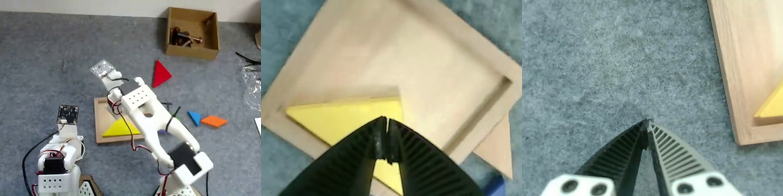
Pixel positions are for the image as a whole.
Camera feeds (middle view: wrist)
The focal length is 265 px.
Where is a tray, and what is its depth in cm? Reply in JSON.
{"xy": [387, 39], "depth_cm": 15.6}
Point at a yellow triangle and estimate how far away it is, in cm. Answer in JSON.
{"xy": [336, 118], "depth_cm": 16.2}
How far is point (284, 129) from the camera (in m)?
0.16
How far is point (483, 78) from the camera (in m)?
0.16
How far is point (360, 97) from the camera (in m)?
0.17
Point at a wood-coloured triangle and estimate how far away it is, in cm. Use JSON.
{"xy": [498, 146], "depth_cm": 16.5}
